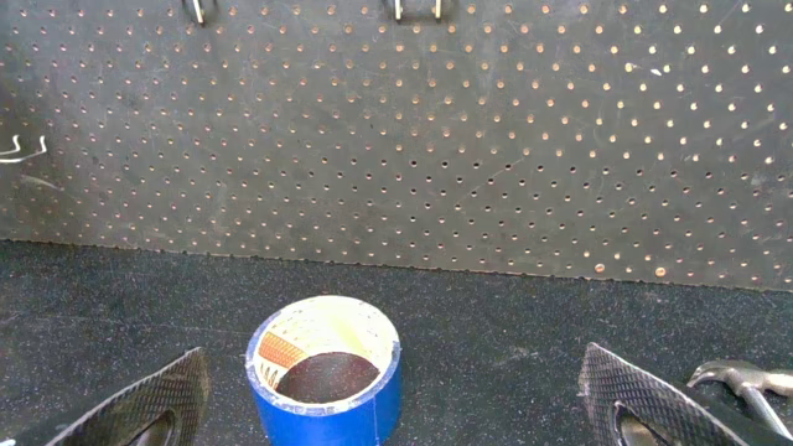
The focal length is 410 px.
Pointing the fingers straight at the hammer calls for a shift of 0.223 m to the right and 0.133 m down.
Seen from the wrist camera, the blue tape roll sits off the gripper axis vertically, at 0.120 m down.
Right now, the pegboard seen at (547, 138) is 0.263 m from the gripper tips.
The sideways correction needed to align the end effector with the blue tape roll is 0.023 m to the left.
Depth-wise, along the approach, the hammer lies in front of the fingers by 0.111 m.
Along the tool axis, the blue tape roll sits beyond the tool tip by 0.067 m.
